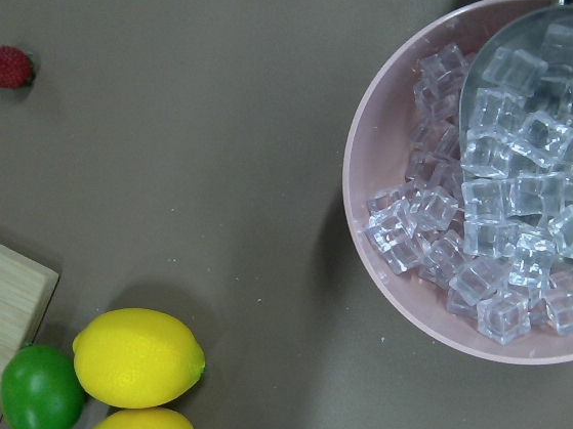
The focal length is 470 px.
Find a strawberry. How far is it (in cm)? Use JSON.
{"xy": [16, 68], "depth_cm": 36.1}
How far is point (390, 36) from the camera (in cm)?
35.7
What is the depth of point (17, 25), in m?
0.38
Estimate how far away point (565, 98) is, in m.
0.26
